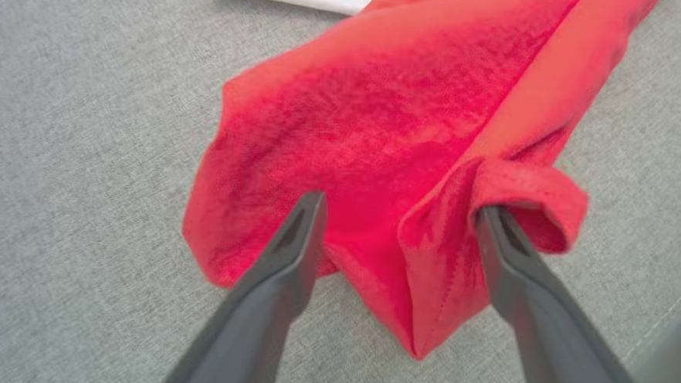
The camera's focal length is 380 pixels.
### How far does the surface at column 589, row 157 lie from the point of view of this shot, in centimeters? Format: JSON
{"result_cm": 17.1}

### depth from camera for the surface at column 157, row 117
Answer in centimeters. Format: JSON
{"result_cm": 18.5}

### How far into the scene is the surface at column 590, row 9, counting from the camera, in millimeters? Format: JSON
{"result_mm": 170}

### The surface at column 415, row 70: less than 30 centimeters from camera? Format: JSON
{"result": true}

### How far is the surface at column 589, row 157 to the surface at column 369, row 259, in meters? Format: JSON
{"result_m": 0.121}

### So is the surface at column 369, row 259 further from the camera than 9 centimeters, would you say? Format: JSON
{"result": true}

